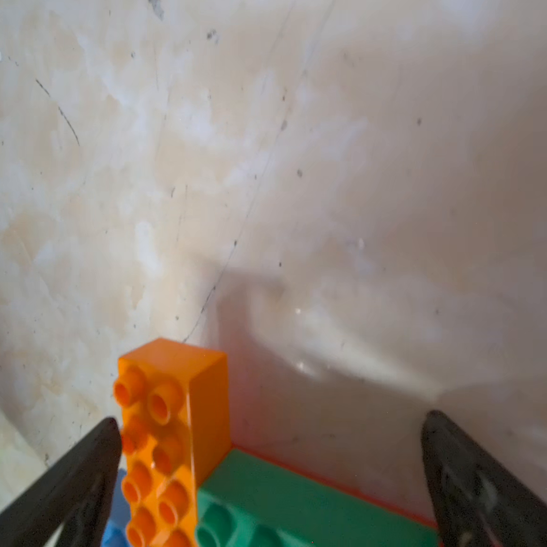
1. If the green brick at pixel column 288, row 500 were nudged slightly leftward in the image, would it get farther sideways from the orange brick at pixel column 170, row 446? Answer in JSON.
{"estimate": "no"}
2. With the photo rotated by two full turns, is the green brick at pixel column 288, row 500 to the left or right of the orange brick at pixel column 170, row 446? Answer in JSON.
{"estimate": "right"}
